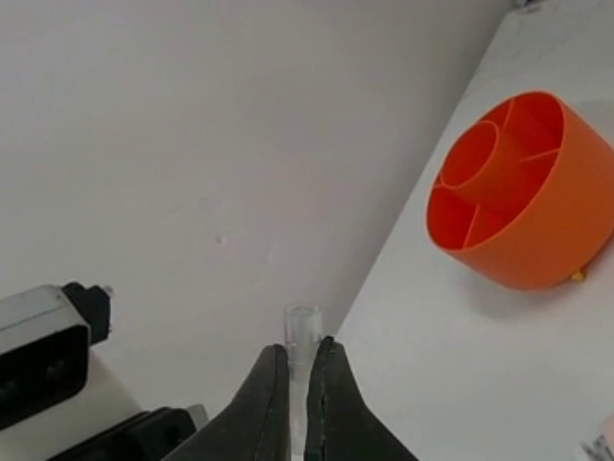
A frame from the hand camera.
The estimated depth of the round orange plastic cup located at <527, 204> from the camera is 0.536 metres.
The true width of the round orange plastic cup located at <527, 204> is 0.142 metres.
